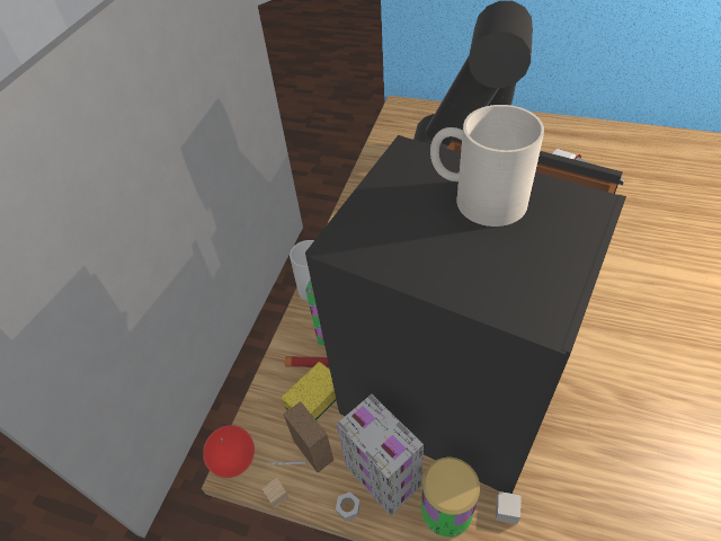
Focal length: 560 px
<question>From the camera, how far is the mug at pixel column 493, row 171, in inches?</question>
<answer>The camera's distance to the mug at pixel column 493, row 171 comes out to 22.5 inches.</answer>
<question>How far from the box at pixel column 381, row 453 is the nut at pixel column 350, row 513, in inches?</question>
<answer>In the real scene, the nut at pixel column 350, row 513 and the box at pixel column 381, row 453 are separated by 5.9 inches, point to point.</answer>
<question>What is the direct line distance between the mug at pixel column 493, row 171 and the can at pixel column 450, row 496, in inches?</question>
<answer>The distance separating the mug at pixel column 493, row 171 and the can at pixel column 450, row 496 is roughly 16.4 inches.</answer>
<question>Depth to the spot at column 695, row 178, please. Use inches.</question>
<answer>From the lens, the spot at column 695, row 178 is about 48.0 inches away.</answer>
